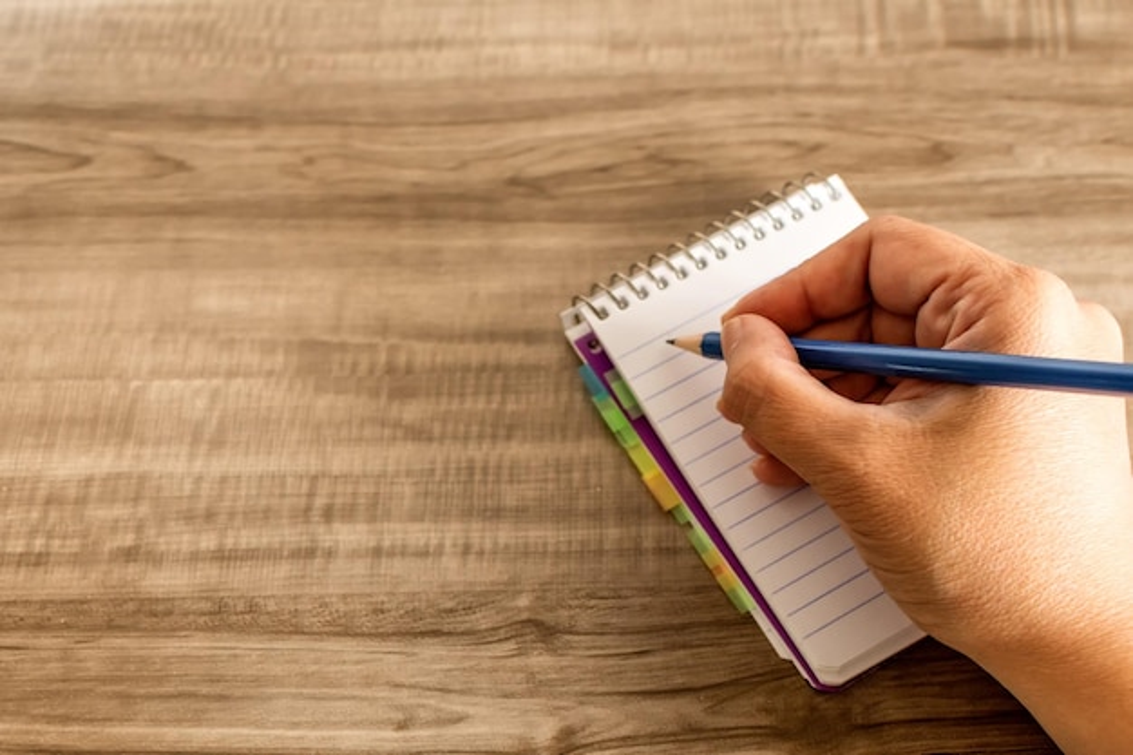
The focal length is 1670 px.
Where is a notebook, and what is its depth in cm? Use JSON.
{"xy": [712, 449], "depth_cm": 42.1}
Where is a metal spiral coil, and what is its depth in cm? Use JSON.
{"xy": [717, 248], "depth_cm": 44.1}
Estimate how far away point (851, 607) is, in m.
0.405
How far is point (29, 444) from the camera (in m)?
0.436
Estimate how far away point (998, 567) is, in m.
0.369
